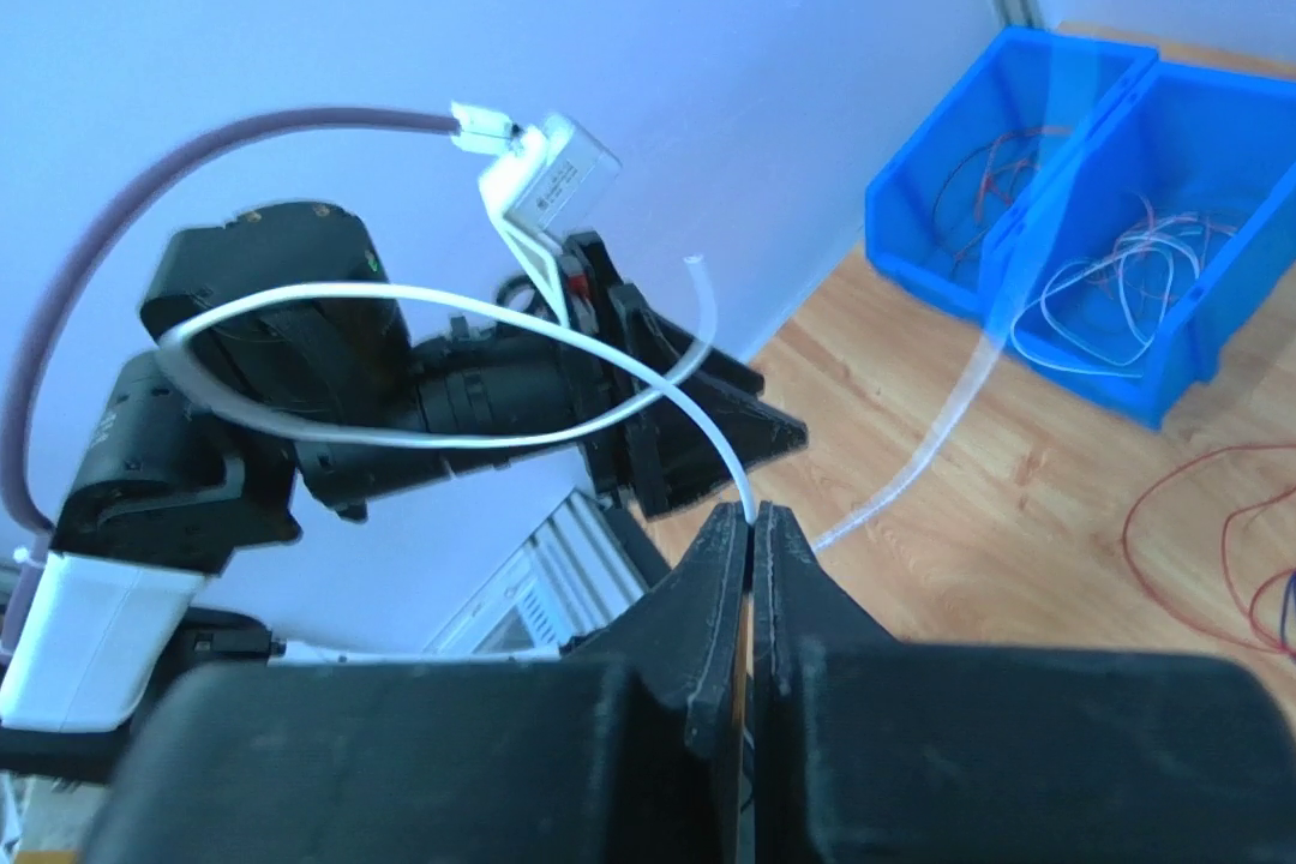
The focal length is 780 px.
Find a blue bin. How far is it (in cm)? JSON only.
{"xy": [1219, 142], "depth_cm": 60.3}
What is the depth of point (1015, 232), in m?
0.593
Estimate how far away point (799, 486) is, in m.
0.731
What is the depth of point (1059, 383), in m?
0.616
